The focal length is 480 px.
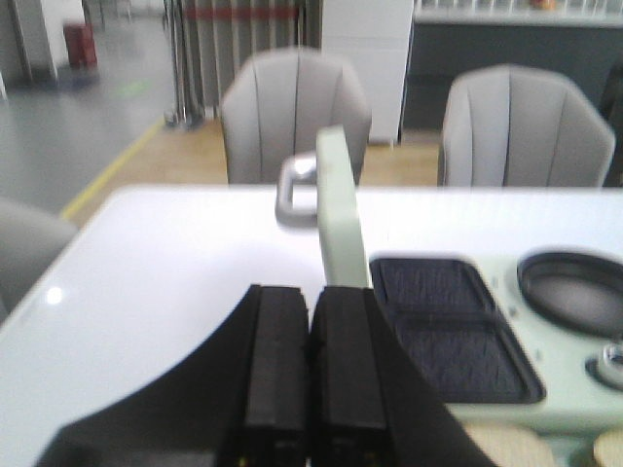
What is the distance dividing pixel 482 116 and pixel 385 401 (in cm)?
143.1

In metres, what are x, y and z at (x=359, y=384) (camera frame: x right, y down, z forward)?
(0.008, 0.029, 0.079)

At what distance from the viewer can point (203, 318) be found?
61.1 centimetres

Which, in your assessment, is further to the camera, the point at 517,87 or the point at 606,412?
the point at 517,87

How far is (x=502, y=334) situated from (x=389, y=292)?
131 mm

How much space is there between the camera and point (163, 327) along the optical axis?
1.953ft

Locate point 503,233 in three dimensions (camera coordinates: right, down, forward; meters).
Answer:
(0.326, 0.036, 0.816)

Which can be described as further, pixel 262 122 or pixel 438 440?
pixel 262 122

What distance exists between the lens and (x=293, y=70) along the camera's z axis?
162.0 cm

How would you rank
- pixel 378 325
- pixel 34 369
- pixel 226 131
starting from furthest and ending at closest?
pixel 226 131 > pixel 34 369 > pixel 378 325

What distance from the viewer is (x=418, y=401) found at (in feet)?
0.252

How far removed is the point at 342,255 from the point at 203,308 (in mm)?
345

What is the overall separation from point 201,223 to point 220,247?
0.092 m

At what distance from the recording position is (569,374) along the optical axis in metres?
0.456

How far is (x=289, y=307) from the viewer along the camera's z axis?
0.344 ft

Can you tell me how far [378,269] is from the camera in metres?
0.615

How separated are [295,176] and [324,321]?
0.385 meters

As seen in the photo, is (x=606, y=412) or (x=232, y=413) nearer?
(x=232, y=413)

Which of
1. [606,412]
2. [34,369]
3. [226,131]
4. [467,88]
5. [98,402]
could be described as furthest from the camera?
[226,131]

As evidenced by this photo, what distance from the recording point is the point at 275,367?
0.278 feet

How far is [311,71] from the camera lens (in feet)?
5.301

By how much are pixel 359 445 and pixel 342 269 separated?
27.4 centimetres

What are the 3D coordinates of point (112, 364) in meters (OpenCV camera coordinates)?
(-0.224, 0.171, 0.539)
